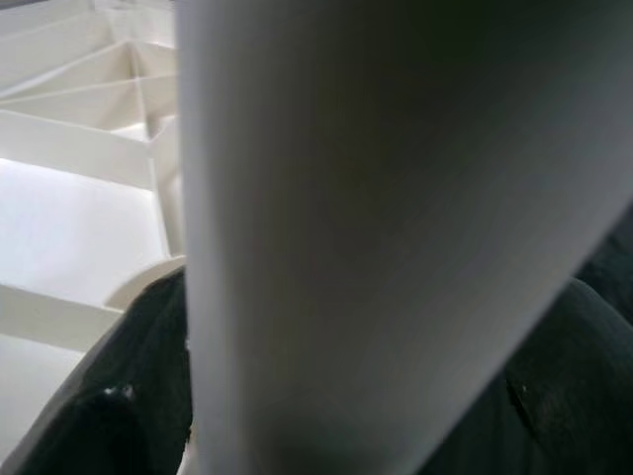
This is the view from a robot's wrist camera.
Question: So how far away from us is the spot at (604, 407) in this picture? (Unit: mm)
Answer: 61 millimetres.

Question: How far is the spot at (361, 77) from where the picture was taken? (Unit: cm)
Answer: 5.1 centimetres.

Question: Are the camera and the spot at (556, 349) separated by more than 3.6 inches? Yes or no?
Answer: No.

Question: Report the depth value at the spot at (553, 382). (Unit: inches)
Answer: 2.6 inches.

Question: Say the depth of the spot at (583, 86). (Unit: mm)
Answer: 63 millimetres.

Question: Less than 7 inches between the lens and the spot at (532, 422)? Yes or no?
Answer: Yes.

